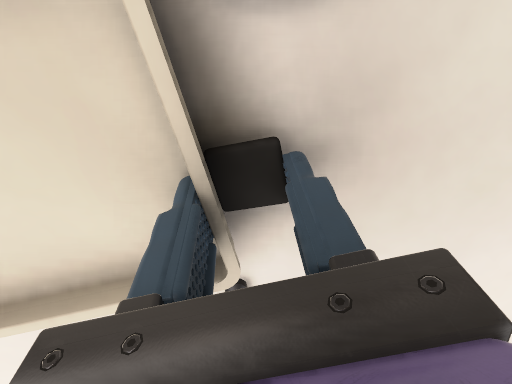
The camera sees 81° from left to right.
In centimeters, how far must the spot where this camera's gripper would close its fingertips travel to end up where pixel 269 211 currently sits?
3.5

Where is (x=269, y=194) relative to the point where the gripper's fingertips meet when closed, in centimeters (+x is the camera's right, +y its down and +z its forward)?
(1.2, 0.4, 0.1)

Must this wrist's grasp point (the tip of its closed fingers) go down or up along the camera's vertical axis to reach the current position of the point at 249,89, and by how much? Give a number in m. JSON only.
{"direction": "up", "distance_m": 0.047}

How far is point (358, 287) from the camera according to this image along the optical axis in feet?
0.199

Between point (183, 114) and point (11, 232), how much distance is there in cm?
12.4

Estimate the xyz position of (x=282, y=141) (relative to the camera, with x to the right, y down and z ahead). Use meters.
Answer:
(0.014, -0.027, 0.159)

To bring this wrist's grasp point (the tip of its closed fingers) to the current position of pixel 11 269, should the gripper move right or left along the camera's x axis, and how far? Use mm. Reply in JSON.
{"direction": "left", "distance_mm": 136}

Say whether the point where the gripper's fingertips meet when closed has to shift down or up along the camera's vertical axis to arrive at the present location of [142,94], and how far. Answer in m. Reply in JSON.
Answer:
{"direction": "up", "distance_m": 0.039}

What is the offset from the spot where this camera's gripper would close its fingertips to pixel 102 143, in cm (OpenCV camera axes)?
(-6.6, -2.0, -1.6)

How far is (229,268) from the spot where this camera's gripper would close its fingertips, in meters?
0.043

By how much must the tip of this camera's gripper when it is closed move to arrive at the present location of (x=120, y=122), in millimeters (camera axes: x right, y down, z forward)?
(-56, -29, -20)

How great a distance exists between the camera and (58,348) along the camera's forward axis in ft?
0.213

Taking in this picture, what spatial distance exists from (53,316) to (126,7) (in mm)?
160

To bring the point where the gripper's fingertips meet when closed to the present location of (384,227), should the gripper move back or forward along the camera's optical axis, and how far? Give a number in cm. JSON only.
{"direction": "forward", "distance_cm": 4.2}

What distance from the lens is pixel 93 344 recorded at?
0.064m

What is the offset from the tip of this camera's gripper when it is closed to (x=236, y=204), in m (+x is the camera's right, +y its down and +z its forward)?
(-0.006, 0.009, 0.006)

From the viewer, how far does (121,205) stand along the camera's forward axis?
0.510 ft

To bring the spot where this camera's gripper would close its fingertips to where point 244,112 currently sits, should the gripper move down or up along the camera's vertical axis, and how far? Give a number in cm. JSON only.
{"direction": "up", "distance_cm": 3.8}

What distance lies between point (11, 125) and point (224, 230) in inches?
4.09

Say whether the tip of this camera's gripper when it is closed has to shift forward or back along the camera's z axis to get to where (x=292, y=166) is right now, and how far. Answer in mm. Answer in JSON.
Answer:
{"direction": "back", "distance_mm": 22}
